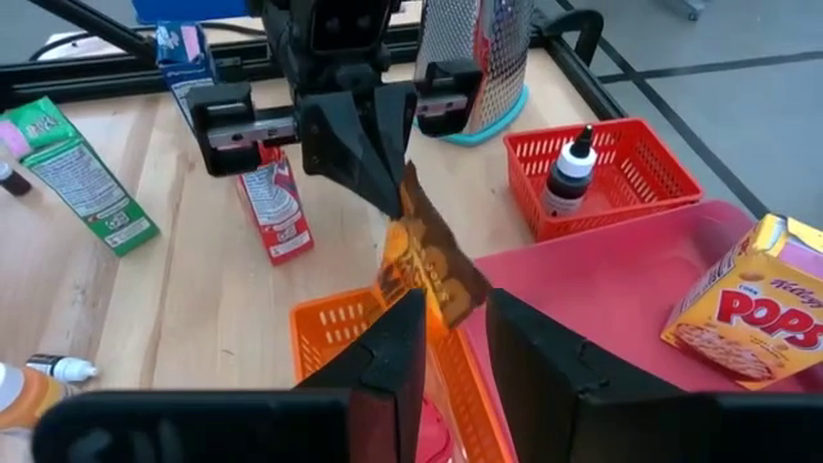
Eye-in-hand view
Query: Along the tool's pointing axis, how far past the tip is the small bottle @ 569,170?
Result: 23.3 centimetres in the pointing direction.
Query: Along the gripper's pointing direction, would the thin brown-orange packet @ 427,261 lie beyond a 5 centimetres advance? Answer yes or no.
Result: Yes
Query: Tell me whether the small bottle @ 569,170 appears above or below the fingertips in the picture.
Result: In the picture, the small bottle @ 569,170 is above the fingertips.
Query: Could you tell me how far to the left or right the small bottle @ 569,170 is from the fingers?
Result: I'd say 11.3 centimetres to the right.
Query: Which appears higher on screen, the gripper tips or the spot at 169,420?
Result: In the image, the gripper tips appear higher than the spot at 169,420.
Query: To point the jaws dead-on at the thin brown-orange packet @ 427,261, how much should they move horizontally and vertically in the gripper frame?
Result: Move 0.4 centimetres to the left and 2.8 centimetres down.
